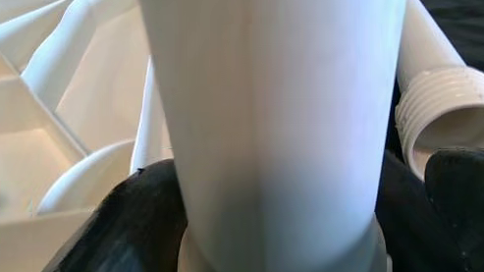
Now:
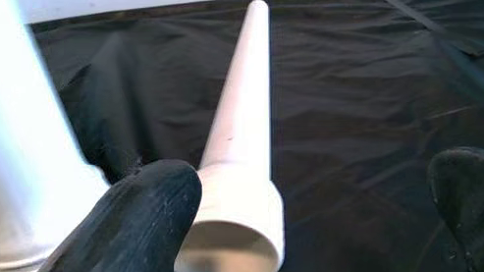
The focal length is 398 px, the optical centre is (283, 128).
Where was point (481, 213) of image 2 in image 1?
on the gripper
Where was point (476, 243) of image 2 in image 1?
on the gripper
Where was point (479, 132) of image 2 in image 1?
out of view
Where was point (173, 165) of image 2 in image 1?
on the gripper
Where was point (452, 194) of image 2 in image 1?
on the gripper
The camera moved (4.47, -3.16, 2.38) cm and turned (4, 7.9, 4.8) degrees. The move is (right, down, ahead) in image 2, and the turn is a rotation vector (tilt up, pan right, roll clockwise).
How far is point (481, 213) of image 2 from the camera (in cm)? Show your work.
Same point in image 1: it moves with the camera, so can't triangulate
Depth by eye ≈ 7.9 cm
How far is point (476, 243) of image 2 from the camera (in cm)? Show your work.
Same point in image 1: it moves with the camera, so can't triangulate
Depth by eye ≈ 7.8 cm
